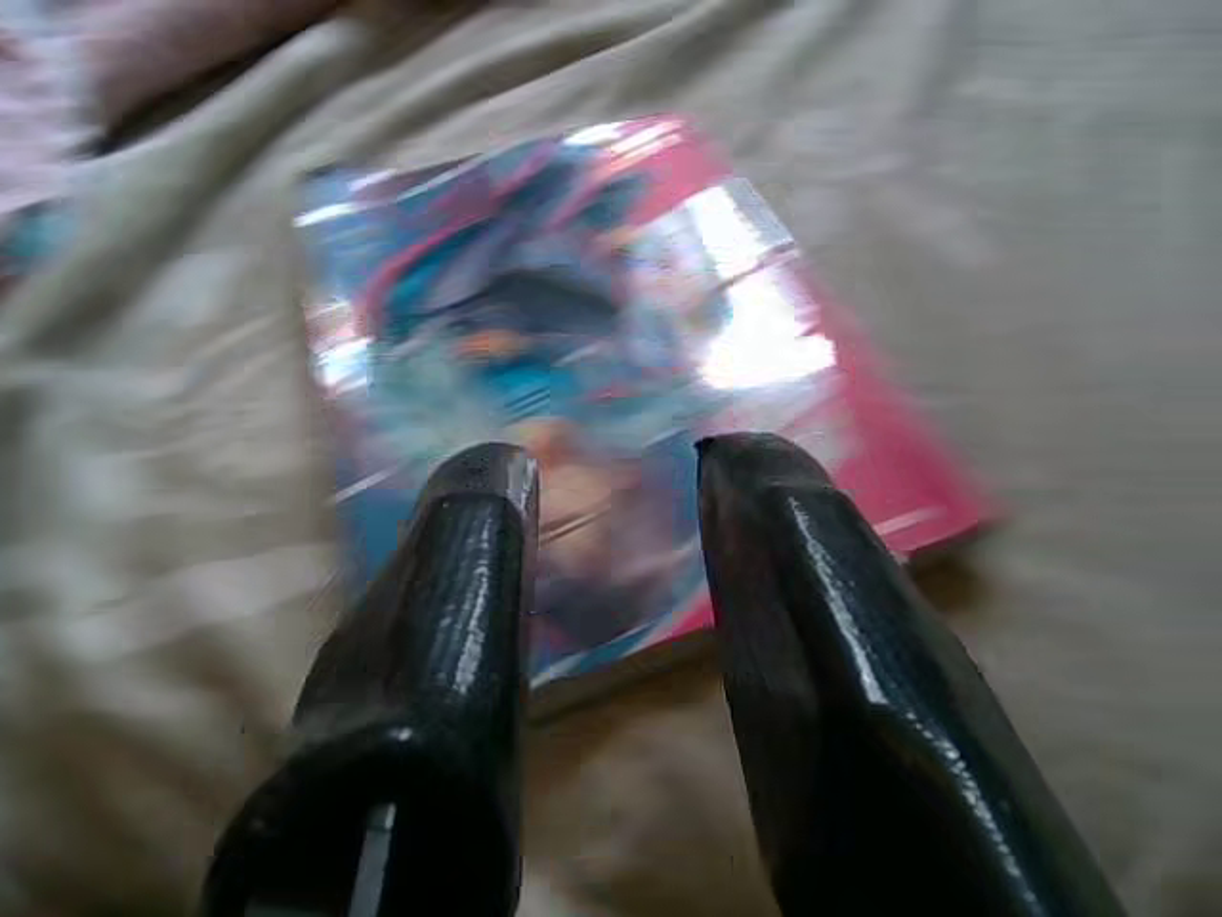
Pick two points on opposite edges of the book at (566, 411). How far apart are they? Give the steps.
Physical size ~ 15.7 cm
Edges: (335, 448), (874, 364)
Size in pixels = sqrt((874 - 335)**2 + (448 - 364)**2) = 546 px
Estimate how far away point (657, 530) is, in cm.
19.5
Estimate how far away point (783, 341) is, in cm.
22.6
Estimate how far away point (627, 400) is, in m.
0.219
